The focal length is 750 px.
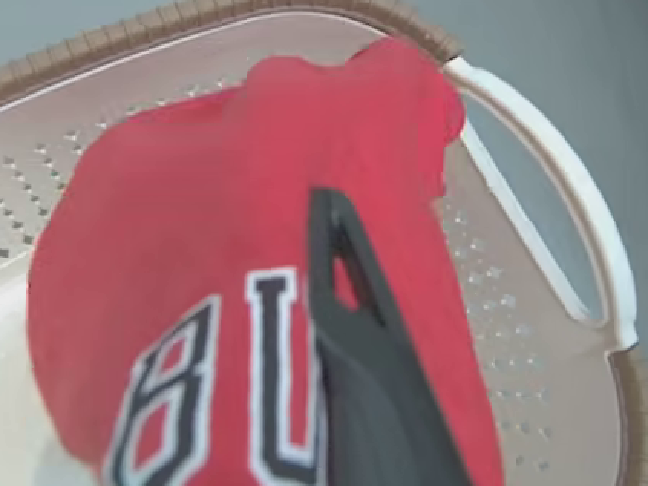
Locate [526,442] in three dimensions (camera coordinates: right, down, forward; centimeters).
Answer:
(7.1, 7.0, 27.3)

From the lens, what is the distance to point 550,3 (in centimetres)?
45.0

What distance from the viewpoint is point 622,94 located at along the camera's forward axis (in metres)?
0.449

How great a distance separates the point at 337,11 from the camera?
26.1 centimetres

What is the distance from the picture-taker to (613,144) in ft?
1.451

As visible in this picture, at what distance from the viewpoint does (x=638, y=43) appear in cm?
45.7

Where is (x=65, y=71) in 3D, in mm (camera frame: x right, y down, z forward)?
(-90, -59, 252)

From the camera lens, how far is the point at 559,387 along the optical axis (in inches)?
10.52

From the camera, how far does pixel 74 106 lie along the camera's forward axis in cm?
27.3

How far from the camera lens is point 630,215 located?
436 mm

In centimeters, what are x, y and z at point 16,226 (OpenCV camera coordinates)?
(-13.0, -0.7, 31.3)

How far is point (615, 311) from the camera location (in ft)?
0.778
